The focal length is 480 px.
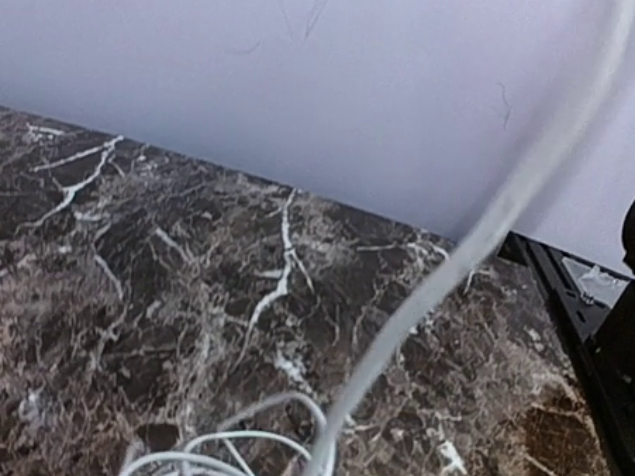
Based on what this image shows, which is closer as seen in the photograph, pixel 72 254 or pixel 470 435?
pixel 470 435

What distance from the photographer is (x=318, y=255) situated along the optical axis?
1.114 ft

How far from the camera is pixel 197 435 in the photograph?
0.181 m

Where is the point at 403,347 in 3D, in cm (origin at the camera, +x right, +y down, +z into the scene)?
(5.1, 6.3, 27.5)

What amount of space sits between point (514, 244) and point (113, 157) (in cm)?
40.5

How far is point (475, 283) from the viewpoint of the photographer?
37.0 centimetres

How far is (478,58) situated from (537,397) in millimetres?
319

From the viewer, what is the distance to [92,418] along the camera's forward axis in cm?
17.0

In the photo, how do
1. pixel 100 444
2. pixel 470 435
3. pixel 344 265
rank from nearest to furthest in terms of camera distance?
pixel 100 444, pixel 470 435, pixel 344 265

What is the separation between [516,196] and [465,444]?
337 millimetres

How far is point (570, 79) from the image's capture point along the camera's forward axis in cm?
42.8

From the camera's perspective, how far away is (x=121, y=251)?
275mm

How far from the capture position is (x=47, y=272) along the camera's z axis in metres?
0.236

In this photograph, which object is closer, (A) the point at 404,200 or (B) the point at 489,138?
(B) the point at 489,138

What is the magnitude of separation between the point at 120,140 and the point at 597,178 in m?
0.493

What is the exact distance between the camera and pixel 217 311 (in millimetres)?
254

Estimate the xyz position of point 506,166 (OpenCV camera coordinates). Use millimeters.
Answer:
(197, -75, 476)

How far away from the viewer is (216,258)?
0.298m

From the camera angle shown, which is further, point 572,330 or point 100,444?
point 572,330

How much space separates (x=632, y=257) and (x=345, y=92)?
0.998ft

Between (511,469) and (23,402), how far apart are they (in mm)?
228

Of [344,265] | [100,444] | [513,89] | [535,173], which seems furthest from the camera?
[535,173]

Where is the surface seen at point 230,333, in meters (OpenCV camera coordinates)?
(-0.045, 0.049, 0.243)
